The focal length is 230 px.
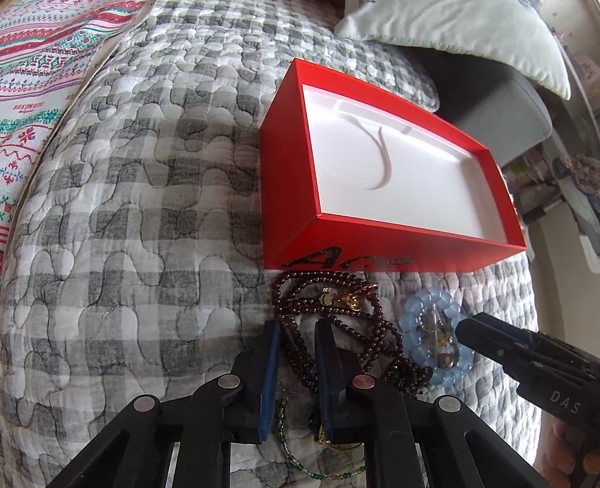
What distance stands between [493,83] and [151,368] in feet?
1.563

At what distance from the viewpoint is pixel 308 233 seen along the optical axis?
98 millimetres

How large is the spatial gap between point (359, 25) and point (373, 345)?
15.26 inches

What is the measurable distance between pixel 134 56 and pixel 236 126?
12.1 cm

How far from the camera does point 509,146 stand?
356 millimetres

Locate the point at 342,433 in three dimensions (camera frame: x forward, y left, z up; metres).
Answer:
(0.063, -0.011, -0.049)

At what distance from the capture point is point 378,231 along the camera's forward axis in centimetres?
10.0

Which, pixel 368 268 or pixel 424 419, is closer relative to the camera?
pixel 424 419

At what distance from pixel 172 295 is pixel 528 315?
0.358 meters

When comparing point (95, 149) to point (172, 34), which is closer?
point (95, 149)

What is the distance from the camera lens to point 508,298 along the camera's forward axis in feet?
0.737

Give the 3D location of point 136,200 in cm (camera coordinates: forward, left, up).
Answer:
(11.7, 8.1, 2.6)

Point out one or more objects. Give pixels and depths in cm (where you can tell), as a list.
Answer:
- white pillow (468, 33)
- dark red bead necklace (300, 338)
- open red box (293, 210): 10.3 cm
- light blue bead bracelet (423, 304)
- patterned blanket (33, 75)

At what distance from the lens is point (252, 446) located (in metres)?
0.099

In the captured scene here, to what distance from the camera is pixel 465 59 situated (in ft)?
0.973

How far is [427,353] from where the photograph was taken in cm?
15.5

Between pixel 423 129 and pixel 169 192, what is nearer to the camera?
pixel 169 192

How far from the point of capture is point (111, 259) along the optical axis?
0.104 meters
